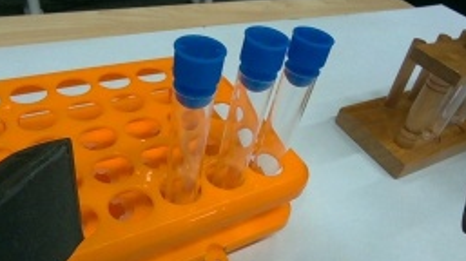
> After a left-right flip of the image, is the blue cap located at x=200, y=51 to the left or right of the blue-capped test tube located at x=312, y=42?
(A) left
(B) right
B
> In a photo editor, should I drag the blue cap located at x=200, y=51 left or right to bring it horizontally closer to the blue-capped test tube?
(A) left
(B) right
B
